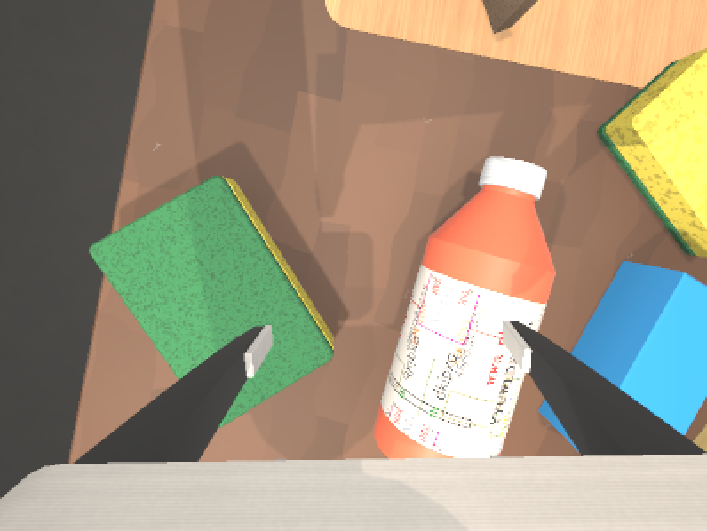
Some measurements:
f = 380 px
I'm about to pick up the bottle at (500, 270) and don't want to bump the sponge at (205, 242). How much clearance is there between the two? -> approximately 30 mm
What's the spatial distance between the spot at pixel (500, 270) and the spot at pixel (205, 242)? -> approximately 134 mm
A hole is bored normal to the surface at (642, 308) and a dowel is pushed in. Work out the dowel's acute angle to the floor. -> approximately 0 deg
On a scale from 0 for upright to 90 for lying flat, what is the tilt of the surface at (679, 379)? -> approximately 90 deg
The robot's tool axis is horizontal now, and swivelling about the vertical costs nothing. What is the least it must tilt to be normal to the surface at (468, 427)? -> approximately 89 deg
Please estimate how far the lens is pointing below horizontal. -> approximately 81 deg
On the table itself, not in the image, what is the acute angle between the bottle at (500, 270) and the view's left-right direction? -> approximately 74 deg
